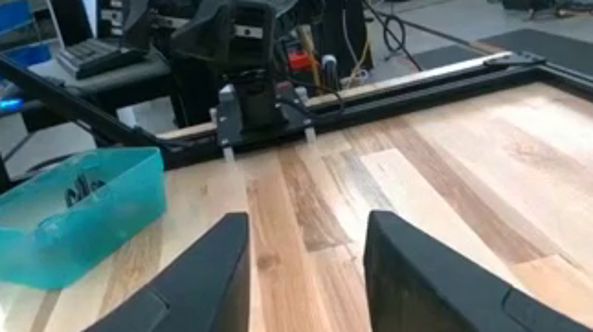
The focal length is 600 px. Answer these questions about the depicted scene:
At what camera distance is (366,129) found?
75.1cm

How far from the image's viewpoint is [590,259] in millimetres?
421

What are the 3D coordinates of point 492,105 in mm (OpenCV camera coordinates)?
(241, -76, 745)

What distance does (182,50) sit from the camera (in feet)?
1.753

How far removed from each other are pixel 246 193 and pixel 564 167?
1.015ft

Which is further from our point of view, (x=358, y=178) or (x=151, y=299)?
(x=358, y=178)

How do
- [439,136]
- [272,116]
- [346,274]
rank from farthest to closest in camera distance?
[272,116], [439,136], [346,274]

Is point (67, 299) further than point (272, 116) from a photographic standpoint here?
No

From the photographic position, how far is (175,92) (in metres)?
1.123

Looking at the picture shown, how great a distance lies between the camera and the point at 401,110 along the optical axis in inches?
30.81

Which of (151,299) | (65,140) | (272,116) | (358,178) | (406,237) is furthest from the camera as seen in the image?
(65,140)

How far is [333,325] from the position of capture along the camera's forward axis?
40.4cm

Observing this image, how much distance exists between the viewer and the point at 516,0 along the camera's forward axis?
4268 millimetres

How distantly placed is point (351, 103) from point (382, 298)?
0.746 m

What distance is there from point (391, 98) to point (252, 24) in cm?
27.9

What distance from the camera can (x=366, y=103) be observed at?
829mm

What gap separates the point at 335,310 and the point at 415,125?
36.5 cm

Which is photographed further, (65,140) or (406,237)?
(65,140)

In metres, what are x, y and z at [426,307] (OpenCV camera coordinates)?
(0.016, 0.018, 0.076)

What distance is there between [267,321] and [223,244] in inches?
13.70

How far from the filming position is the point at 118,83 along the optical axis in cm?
108.3

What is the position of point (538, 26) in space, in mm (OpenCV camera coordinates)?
(1575, -917, 3937)

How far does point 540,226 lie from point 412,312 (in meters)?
0.427
